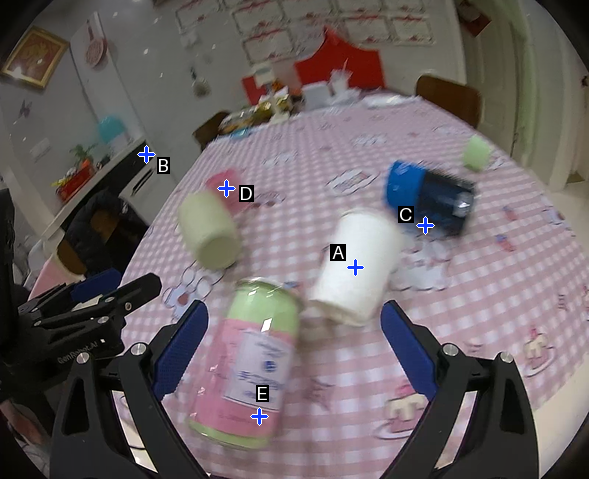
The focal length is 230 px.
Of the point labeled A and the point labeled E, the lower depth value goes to the point labeled E.
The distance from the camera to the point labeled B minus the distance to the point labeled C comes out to 37.6 inches.
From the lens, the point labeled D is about 13.4 inches away.
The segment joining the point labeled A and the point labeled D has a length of 9.8 inches.
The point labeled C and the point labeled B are 62.4 inches apart.
